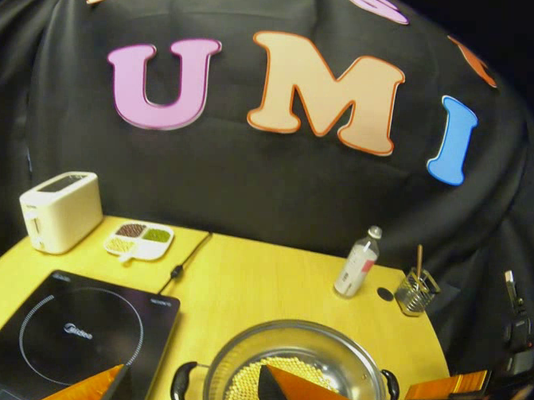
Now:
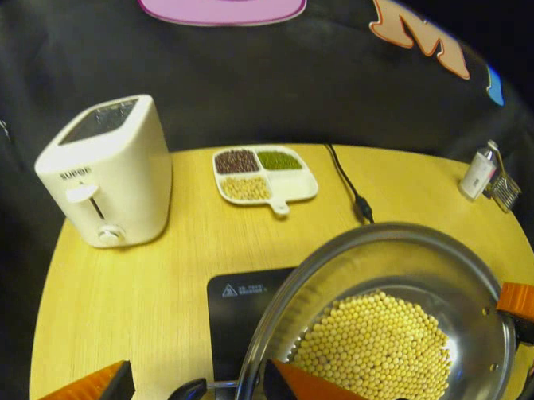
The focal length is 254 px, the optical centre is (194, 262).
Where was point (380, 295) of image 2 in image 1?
[294, 358]
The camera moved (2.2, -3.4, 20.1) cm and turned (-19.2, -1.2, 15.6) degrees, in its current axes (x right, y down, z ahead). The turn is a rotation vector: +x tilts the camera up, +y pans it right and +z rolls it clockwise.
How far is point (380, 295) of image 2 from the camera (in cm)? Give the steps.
Same point in image 1: (294, 358)
Lens distortion: too large to triangulate
Estimated depth ≈ 19.0 cm
